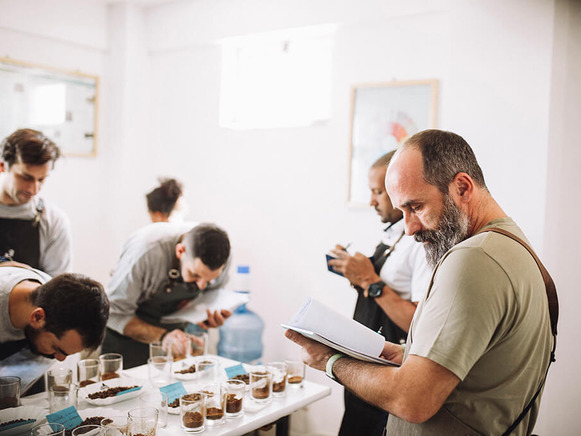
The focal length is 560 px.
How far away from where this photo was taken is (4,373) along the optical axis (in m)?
2.08

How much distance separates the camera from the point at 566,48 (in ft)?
8.75

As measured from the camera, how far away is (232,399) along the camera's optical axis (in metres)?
1.92

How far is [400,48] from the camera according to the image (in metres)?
3.18

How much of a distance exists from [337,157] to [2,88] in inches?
85.3

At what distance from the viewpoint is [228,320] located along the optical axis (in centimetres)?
384

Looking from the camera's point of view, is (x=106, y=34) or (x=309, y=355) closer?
(x=309, y=355)

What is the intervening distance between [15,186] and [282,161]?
1.65 metres

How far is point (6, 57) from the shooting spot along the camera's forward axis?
3.62 m

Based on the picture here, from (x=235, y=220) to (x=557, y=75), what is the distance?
2.20 meters

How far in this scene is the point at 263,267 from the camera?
378 cm

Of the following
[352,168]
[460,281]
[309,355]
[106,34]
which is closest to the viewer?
[460,281]

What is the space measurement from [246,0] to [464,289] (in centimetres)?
306

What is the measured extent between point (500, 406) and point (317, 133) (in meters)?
2.46

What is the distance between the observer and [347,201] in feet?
11.1

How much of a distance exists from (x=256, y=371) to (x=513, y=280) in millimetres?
1206

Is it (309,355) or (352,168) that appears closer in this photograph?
(309,355)

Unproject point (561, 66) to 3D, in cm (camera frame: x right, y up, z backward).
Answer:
(131, 73, -268)

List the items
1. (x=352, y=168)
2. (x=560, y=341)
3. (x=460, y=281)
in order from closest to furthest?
(x=460, y=281) < (x=560, y=341) < (x=352, y=168)

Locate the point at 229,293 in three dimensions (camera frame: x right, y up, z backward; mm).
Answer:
(-314, -389, -2889)

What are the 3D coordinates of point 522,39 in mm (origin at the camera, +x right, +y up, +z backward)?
(1149, 884, -2754)

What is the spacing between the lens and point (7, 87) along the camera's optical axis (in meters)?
3.63

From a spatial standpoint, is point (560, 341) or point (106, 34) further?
point (106, 34)
